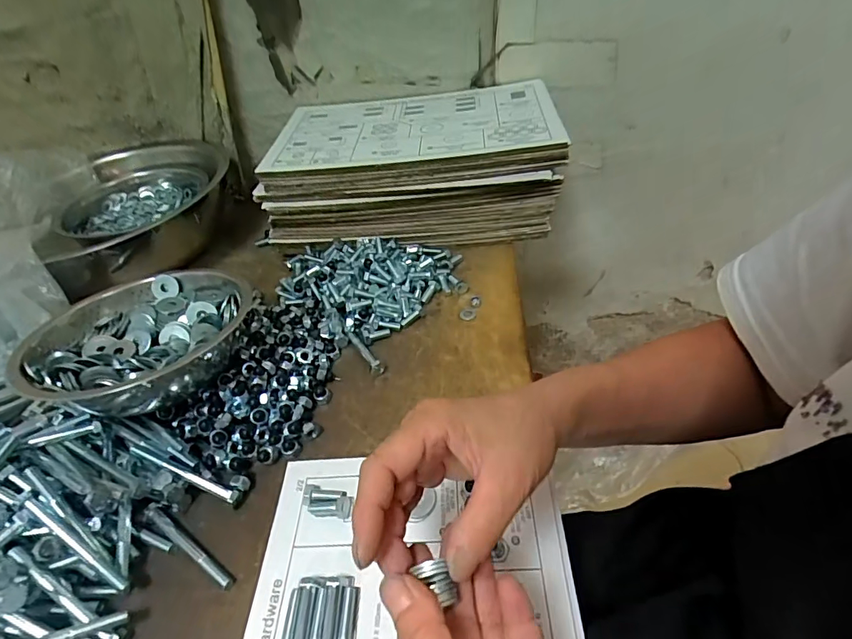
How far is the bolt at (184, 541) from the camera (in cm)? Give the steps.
Edges: (147, 508), (231, 585)
Physical span ≈ 9.2 cm
Span in pixels = sqrt((231 - 147)^2 + (585 - 508)^2) = 114 px
Focal length ≈ 460 px
Depth = focal length * physical span / span in pixels = 460 * 9.2 / 114 = 37.1 cm
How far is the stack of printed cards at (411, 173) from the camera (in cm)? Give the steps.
Edges: (253, 191), (569, 153)
Physical span ≈ 46.0 cm
Span in pixels = sqrt((569 - 253)^2 + (191 - 153)^2) = 318 px
Depth = focal length * physical span / span in pixels = 460 * 46.0 / 318 = 66.5 cm
